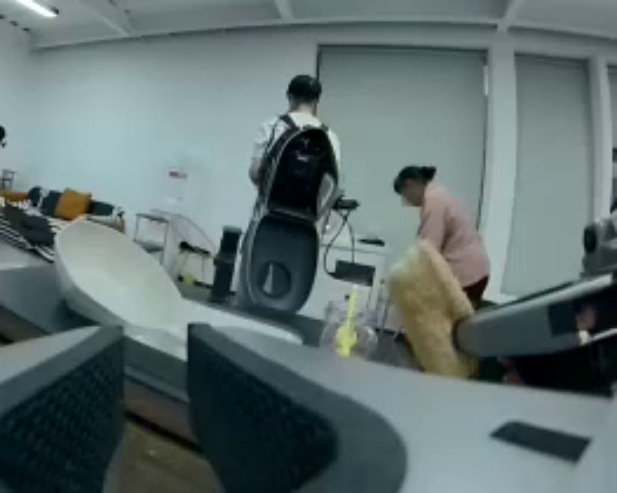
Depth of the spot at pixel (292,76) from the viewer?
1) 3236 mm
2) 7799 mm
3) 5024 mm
1)
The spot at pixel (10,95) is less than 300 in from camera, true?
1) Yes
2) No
1)
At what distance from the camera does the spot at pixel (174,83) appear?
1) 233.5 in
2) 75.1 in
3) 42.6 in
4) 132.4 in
4)
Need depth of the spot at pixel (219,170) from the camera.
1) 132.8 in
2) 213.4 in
1)
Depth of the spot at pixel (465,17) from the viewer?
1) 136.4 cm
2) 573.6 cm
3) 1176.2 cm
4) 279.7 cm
4)
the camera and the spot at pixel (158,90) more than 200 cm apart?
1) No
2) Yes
2)
